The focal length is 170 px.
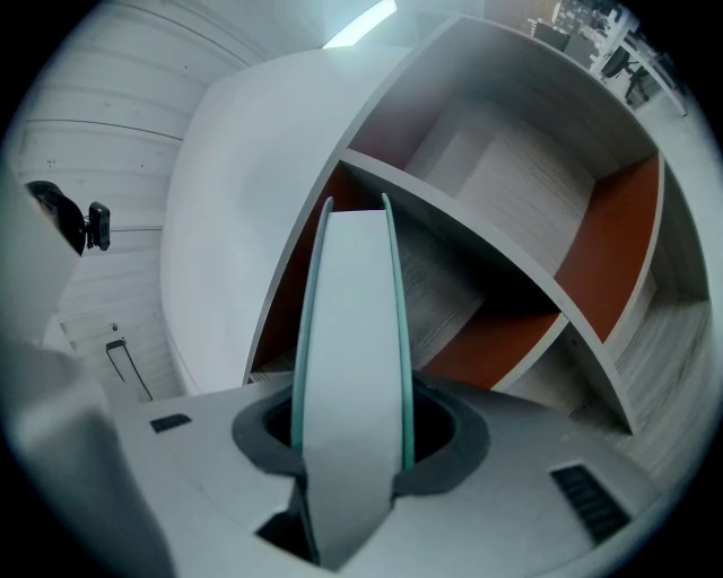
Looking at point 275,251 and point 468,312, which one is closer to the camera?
point 468,312

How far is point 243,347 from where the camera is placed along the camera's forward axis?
431mm

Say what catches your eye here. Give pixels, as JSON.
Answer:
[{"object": "book", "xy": [353, 374]}]

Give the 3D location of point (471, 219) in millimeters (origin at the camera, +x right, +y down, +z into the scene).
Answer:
(69, -44, 94)

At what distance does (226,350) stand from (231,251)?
362 mm

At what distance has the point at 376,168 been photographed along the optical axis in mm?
109

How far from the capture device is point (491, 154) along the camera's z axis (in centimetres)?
16.7

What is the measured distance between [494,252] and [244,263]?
0.465m

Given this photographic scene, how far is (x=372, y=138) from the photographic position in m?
0.129

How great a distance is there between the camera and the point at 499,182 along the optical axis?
0.564 feet

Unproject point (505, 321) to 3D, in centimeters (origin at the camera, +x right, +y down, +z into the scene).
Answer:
(14.1, 3.3, 13.9)

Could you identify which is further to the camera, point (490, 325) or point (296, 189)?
point (296, 189)

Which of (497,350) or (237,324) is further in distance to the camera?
(237,324)

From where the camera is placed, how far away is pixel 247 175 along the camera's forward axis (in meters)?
0.324

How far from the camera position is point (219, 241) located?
0.401m

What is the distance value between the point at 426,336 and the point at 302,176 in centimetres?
35.0

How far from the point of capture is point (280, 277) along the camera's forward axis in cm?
16.3

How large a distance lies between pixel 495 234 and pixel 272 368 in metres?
0.327
